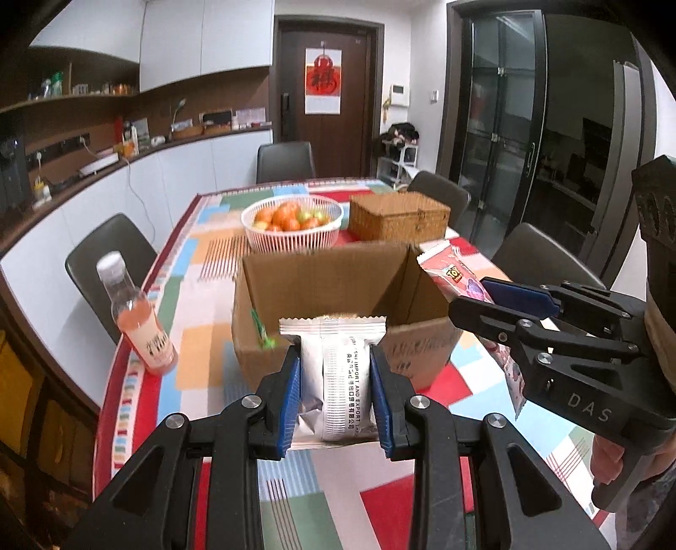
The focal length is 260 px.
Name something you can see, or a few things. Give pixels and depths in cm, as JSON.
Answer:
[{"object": "table", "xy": [203, 339], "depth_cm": 39.0}, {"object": "open box", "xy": [321, 275], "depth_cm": 34.4}, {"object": "bottle", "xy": [140, 317], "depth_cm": 27.0}, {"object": "fruit basket", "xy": [293, 224], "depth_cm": 56.2}, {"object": "wicker chest", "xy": [399, 216], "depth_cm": 58.7}]

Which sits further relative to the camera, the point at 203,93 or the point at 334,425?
the point at 203,93

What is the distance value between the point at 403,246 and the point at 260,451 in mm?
319

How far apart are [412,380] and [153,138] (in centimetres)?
221.3

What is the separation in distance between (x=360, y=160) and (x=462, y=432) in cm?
267.8

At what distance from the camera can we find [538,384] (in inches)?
2.82

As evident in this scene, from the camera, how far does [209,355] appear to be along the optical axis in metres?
0.366

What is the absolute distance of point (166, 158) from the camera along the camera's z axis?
146.0 centimetres

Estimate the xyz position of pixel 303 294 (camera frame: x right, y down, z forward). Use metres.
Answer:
(-0.044, 0.009, 0.358)

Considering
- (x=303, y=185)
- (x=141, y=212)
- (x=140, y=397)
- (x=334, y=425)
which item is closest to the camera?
(x=334, y=425)

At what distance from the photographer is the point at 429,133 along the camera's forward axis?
178.4 centimetres

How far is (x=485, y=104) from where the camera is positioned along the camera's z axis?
1.221 meters

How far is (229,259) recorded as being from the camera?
22.85 inches

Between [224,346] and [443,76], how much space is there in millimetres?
2214

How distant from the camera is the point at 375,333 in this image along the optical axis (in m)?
0.123

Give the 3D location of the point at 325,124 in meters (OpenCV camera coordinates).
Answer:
(-0.084, -1.518, 2.079)

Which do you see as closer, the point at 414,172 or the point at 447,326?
the point at 447,326

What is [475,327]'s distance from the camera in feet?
0.401
